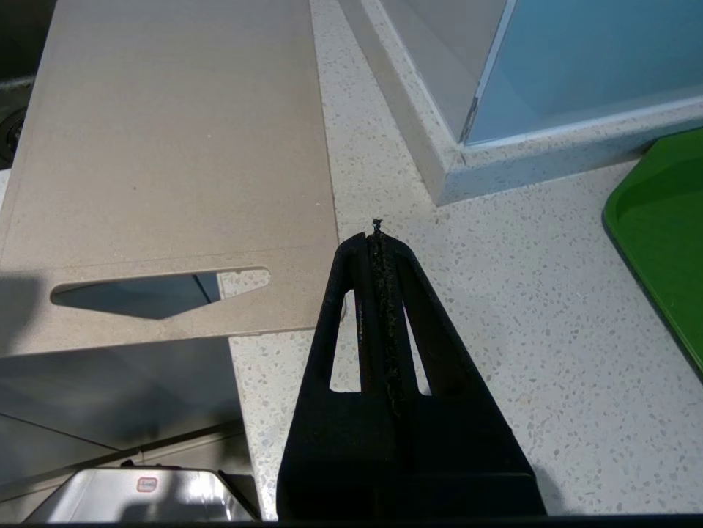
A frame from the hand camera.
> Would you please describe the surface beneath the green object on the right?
It is a whitish, speckled countertop.
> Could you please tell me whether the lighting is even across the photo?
No, the lighting is uneven, with some areas noticeably darker than others.
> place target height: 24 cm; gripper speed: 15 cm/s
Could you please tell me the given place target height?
The given place target height is 24 cm.
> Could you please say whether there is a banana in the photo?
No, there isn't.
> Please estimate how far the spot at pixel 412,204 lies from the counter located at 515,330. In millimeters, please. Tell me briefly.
It's about 115 mm.
